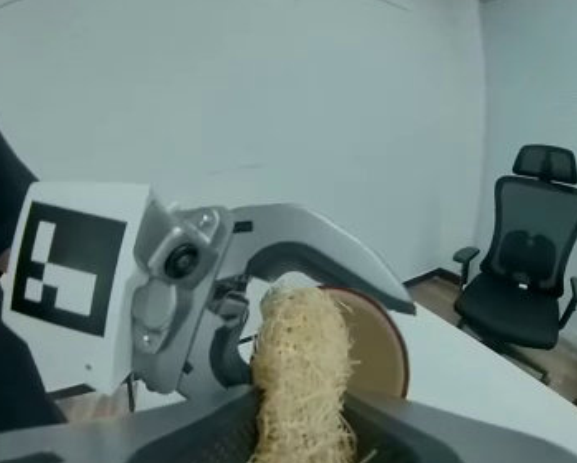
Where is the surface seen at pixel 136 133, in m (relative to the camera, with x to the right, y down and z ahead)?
(-0.708, -0.474, 1.067)

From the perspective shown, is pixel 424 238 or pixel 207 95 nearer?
pixel 207 95

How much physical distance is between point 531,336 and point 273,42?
5.984ft

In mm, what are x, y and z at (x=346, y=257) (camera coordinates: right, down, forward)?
(30, 13, 126)

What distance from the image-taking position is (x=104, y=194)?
98mm

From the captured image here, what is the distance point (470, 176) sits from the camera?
1685 mm

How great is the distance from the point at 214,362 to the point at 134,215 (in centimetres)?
8.3

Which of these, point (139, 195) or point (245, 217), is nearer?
point (139, 195)

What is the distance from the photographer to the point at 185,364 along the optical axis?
116 mm

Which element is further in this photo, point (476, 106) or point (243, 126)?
point (476, 106)

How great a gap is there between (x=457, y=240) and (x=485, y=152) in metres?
0.748

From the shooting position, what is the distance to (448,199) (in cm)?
188.9

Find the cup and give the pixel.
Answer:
[376,343]

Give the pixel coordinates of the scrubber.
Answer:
(298, 382)

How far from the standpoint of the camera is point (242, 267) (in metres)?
0.127

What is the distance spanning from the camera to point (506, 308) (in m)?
0.894

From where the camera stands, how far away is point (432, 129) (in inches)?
65.30

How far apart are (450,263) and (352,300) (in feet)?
7.621

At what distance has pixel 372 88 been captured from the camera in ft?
4.672
